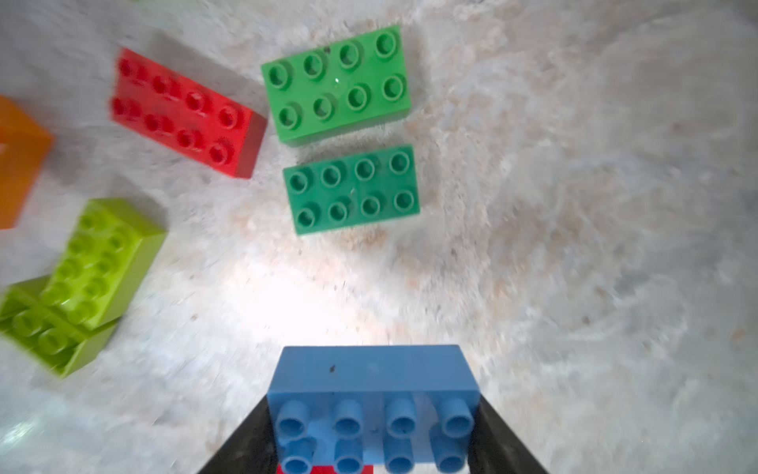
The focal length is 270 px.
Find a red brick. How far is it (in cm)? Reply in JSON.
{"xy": [184, 114], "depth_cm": 13.9}
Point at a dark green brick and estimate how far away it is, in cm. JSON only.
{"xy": [352, 189], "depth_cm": 14.0}
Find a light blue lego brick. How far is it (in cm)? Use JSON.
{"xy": [370, 406], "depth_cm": 7.8}
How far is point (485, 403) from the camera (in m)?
0.083
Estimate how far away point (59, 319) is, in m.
0.159
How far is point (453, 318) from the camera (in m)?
0.171
